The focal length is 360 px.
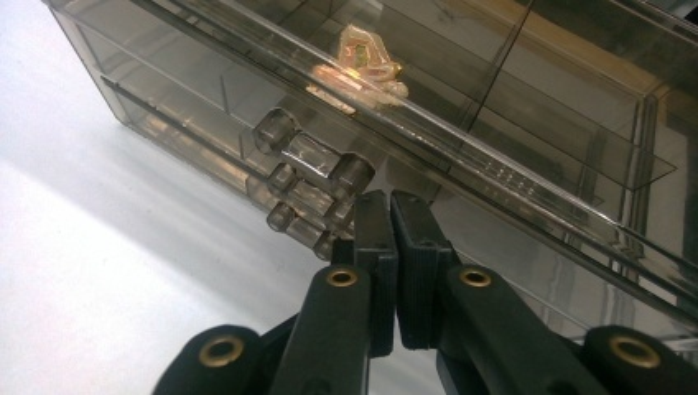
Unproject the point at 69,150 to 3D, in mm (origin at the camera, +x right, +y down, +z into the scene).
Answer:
(-137, -23, 175)

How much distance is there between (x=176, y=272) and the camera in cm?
16.0

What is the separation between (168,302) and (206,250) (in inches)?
1.04

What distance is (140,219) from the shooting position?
0.167 m

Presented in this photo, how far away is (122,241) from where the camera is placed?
16.1 centimetres

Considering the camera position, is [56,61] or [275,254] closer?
[275,254]

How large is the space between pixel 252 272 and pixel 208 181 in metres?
0.053

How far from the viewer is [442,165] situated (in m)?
0.093

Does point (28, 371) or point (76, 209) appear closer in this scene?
point (28, 371)

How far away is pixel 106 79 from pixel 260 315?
0.404 ft

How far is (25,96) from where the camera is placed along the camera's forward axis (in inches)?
7.22

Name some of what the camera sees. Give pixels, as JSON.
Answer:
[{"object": "clear drawer handles", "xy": [318, 165]}]

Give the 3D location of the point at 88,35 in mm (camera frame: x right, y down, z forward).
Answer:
(-98, -61, 134)

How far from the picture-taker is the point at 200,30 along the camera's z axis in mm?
102

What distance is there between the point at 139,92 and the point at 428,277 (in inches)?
5.62

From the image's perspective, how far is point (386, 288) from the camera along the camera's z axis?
0.243ft

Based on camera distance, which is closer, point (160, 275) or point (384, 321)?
point (384, 321)

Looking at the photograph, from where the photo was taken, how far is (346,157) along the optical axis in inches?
3.74
